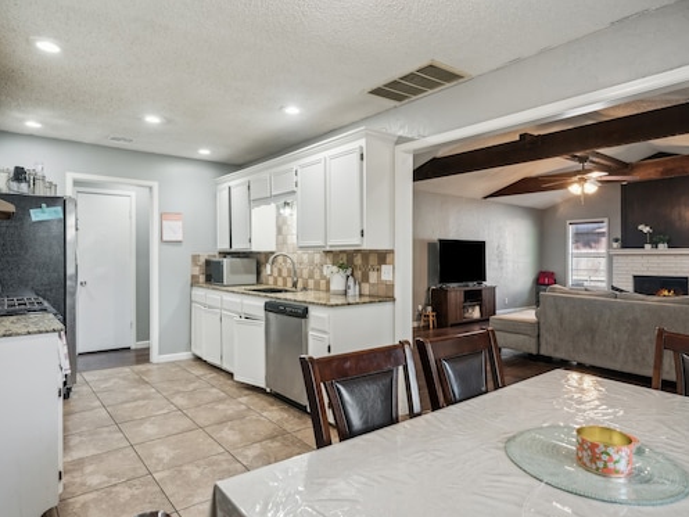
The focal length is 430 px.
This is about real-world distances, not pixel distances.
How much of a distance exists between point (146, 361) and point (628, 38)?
5.49 metres

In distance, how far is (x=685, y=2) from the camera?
1994 mm

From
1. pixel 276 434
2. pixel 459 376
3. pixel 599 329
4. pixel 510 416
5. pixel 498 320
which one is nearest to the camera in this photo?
pixel 510 416

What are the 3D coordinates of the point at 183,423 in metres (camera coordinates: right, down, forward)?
(-1.22, 1.25, 3.31)

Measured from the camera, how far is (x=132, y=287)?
5.91 metres

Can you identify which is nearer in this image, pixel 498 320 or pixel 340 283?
pixel 340 283

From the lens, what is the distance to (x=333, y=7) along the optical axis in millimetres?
2094

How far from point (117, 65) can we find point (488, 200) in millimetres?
7820

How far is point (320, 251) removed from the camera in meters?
4.27

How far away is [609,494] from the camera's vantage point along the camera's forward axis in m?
0.92

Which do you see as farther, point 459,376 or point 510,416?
point 459,376

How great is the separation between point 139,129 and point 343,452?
4037 mm

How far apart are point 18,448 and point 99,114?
2789mm

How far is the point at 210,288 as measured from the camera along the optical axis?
4943 millimetres

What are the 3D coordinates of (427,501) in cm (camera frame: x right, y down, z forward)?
(17, 51, 91)

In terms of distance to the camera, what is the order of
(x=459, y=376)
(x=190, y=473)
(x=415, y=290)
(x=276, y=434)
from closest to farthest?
1. (x=459, y=376)
2. (x=190, y=473)
3. (x=276, y=434)
4. (x=415, y=290)

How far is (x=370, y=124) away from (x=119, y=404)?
128 inches

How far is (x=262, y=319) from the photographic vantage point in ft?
12.9

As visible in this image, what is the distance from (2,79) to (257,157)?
2742 mm

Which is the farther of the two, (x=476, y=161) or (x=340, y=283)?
(x=476, y=161)

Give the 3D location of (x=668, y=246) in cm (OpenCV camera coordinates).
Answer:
(628, -25, 820)

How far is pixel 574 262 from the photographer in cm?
993

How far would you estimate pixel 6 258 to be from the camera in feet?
12.0
